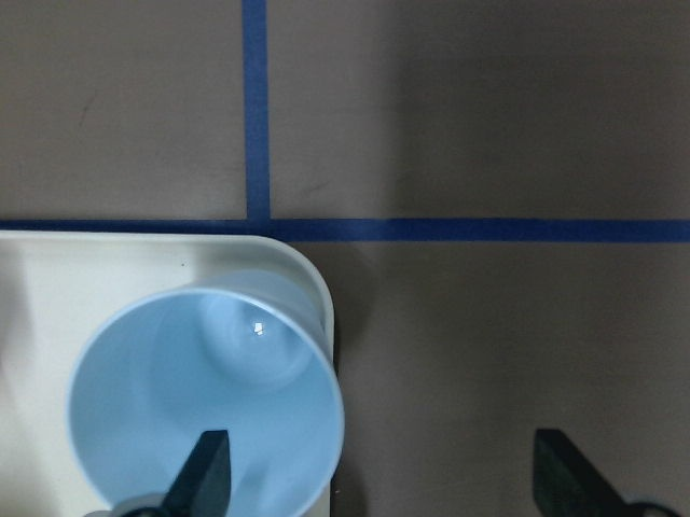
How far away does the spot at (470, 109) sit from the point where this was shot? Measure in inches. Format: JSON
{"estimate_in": 8.1}

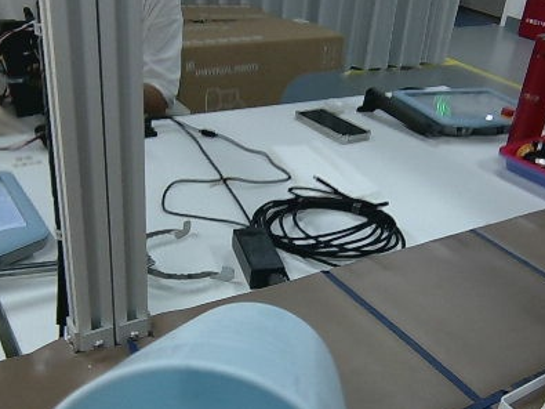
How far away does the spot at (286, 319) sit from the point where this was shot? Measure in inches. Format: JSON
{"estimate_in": 8.4}

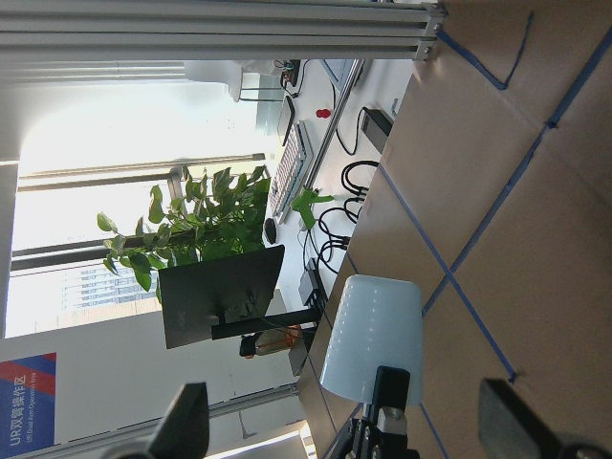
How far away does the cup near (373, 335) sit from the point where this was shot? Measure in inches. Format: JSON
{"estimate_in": 12.4}

